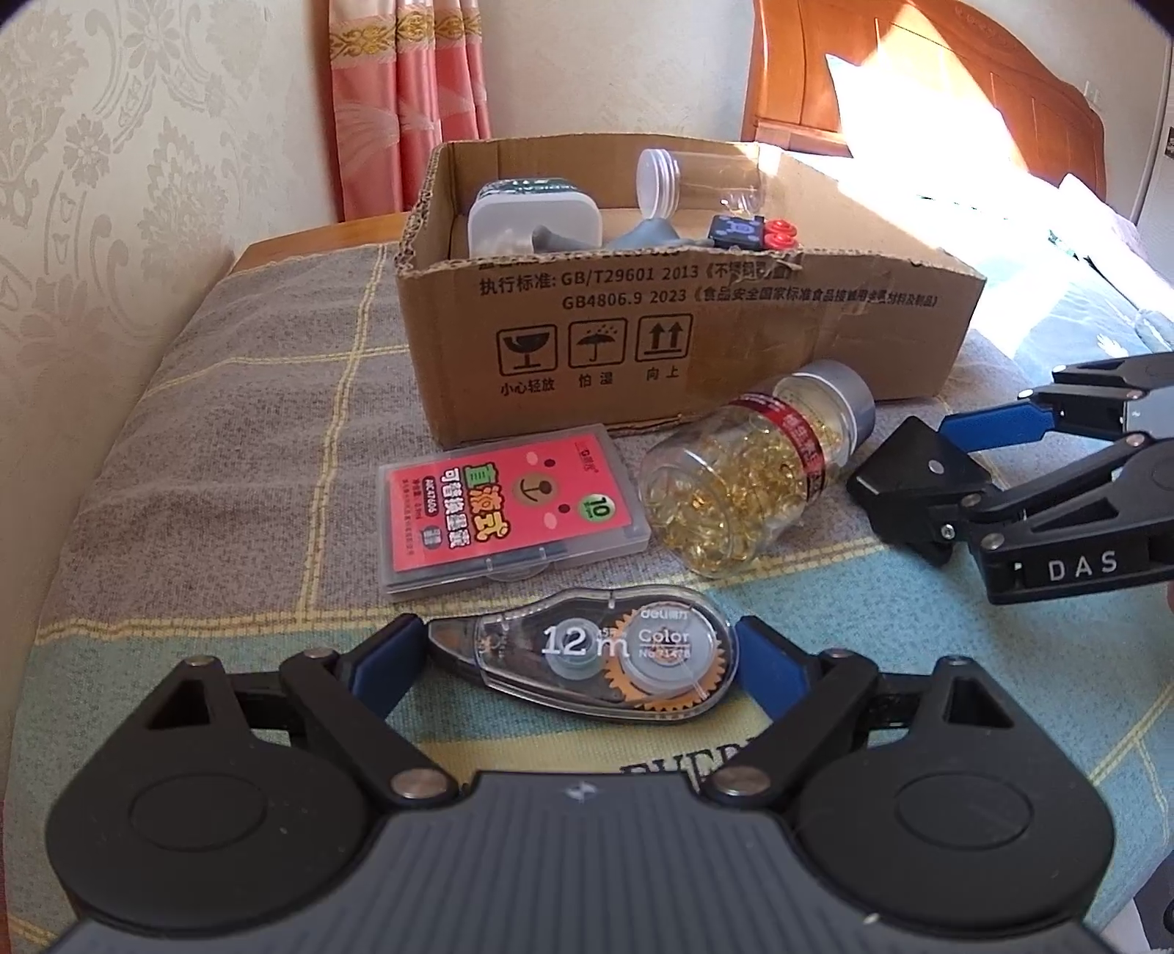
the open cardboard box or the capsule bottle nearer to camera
the capsule bottle
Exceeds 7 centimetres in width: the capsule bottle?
no
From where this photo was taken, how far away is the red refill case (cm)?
~18 centimetres
